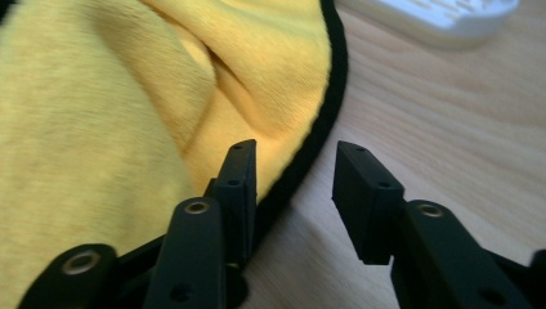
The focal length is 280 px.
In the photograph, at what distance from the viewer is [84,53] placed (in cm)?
12.2

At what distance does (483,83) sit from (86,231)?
0.718ft

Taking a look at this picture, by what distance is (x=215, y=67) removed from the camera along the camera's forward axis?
6.88 inches

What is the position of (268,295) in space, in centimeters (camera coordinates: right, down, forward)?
(-0.2, 6.0, 11.8)

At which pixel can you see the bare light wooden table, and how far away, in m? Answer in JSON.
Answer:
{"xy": [450, 116], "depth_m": 0.157}

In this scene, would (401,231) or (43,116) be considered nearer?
(401,231)

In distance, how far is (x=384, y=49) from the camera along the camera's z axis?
0.610ft

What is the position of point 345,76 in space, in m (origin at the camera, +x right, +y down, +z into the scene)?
(0.045, -0.048, 0.173)

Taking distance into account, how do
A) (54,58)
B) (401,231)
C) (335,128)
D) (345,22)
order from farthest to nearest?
(345,22) → (335,128) → (54,58) → (401,231)

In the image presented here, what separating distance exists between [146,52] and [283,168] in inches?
3.64

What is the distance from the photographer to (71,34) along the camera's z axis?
4.53 inches

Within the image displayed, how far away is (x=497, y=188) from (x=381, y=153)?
0.183ft

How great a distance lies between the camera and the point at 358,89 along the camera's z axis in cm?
16.9

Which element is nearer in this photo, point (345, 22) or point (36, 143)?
point (36, 143)

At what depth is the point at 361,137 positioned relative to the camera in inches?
5.97

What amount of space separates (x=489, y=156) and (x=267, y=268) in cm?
12.6

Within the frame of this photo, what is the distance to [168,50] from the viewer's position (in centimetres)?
14.6

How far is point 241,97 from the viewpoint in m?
0.17
